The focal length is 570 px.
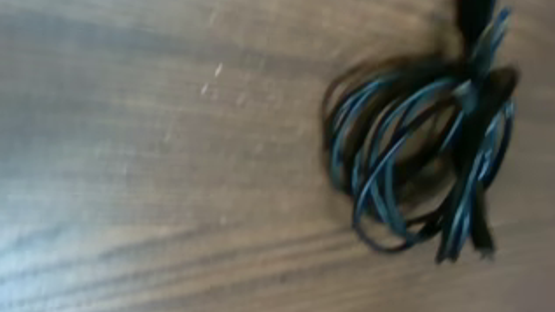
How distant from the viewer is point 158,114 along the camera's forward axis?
0.251 meters

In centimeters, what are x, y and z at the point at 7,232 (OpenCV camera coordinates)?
(-11.7, 3.3, 23.5)

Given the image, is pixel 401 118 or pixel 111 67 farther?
pixel 401 118

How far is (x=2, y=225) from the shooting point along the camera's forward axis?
0.761 feet

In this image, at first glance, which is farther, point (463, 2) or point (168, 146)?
point (463, 2)

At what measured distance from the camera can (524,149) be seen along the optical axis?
1.320 ft

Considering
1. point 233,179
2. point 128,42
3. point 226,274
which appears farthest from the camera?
point 226,274

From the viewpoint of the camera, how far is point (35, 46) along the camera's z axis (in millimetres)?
213

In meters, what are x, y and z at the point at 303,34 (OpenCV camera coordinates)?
(0.011, -0.058, 0.275)

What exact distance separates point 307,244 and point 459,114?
111mm

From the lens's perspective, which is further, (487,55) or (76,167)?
(487,55)

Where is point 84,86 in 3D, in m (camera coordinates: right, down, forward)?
(-0.080, -0.029, 0.229)

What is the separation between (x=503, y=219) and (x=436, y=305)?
0.078 meters

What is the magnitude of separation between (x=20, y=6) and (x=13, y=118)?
44 mm

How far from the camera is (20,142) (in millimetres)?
223

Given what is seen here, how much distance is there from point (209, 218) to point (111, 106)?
0.267 feet

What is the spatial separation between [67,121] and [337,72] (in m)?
0.136

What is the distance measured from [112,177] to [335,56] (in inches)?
4.90

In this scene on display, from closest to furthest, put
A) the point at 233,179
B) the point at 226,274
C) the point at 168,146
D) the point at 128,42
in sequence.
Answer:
1. the point at 128,42
2. the point at 168,146
3. the point at 233,179
4. the point at 226,274

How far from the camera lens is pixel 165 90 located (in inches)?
9.79

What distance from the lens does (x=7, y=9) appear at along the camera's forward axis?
203 mm

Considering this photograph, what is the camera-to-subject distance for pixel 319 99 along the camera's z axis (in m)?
0.295

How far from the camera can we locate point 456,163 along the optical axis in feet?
1.140
